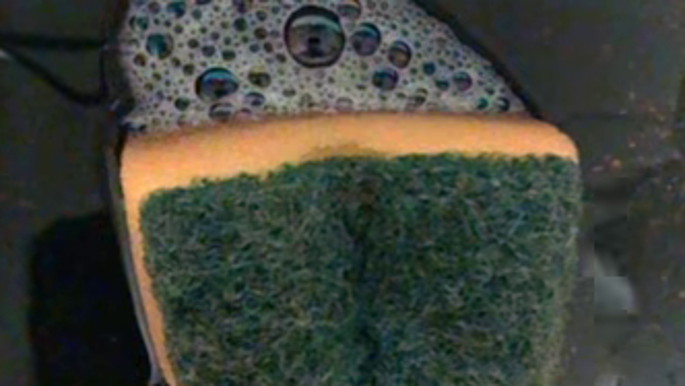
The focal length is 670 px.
How far away does the sponge near (362, 333) sit from the point where this was shot? Report lengths in inches. Digits only.
3.1

How far away does the point at (64, 139) sit from the point where this was shot? Report lengths in inches. Digits only.
3.5

How far away does the point at (607, 244) sit from the point where this was shot? Report lengths in inches. Digits only.
4.2

How far away does the point at (349, 261) sit from the point where this was shot? Report lengths in inches. Digits only.
3.1

How far away does the point at (657, 23) sit from the point where this was shot? Report lengths in inches. Digits only.
4.1

How far away does the point at (599, 114) sit from the point where this was shot? Report lengths in inches. Digits only.
4.1

how far apart the sponge near (362, 333) and the point at (399, 197)
Report lengths in inches. Digits only.
0.7

What depth would a depth sensor at the camera report for the point at (399, 197)? Report lengths in inches. Digits only.
3.0

